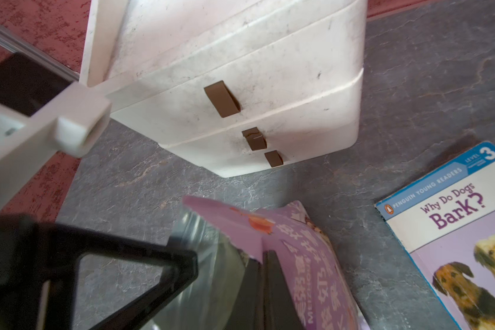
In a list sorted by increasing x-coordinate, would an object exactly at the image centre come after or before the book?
Before.

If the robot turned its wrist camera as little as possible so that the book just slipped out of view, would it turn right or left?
Left.

